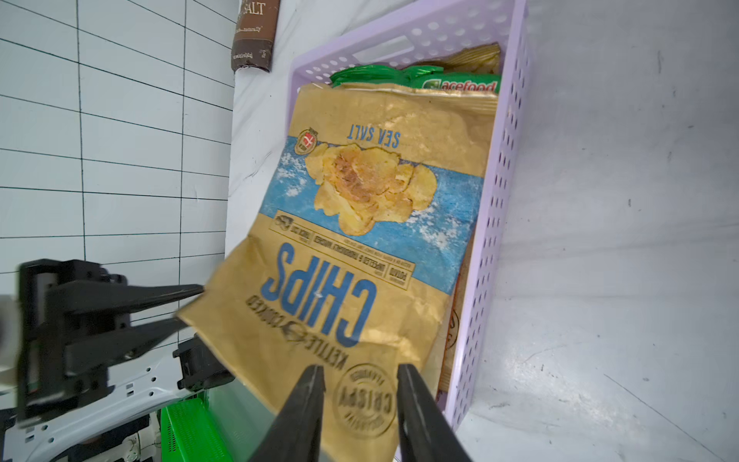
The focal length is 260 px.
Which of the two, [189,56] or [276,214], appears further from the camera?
[189,56]

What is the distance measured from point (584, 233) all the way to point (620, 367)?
0.300ft

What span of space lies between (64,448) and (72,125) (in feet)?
1.676

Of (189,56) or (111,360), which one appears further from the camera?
(189,56)

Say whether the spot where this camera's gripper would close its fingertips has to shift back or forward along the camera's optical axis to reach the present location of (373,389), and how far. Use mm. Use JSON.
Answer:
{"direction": "forward", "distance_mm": 74}

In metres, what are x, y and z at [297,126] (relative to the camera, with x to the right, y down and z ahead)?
(-0.067, -0.106, 0.279)

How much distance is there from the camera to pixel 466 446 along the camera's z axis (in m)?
0.259

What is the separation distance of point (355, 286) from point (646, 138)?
0.741 feet

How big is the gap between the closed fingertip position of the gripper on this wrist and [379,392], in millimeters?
87

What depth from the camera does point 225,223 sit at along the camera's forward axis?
0.737 metres

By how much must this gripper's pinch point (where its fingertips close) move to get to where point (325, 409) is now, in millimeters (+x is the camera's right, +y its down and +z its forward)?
(-22, 54, 68)

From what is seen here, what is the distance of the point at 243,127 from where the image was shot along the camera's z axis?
23.86 inches

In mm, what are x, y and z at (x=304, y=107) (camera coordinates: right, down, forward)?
(-59, -124, 278)

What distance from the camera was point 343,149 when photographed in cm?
24.3

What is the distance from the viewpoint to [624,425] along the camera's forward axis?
0.183m

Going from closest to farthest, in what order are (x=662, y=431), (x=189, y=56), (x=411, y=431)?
1. (x=411, y=431)
2. (x=662, y=431)
3. (x=189, y=56)

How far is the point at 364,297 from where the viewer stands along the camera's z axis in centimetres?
20.7

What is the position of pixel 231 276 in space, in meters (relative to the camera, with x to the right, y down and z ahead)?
(-0.111, 0.037, 0.226)

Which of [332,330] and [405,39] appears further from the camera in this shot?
[405,39]

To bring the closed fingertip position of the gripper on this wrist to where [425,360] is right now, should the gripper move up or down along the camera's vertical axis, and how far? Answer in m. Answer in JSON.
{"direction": "down", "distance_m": 0.037}

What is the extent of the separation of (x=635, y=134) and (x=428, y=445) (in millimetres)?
238

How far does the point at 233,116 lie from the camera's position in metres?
0.649

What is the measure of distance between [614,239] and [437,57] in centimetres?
19.9

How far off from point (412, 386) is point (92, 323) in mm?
212

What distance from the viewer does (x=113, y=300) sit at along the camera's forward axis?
16.7cm

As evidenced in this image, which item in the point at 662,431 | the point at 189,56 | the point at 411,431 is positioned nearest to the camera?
the point at 411,431

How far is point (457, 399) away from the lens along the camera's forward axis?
18.9 centimetres
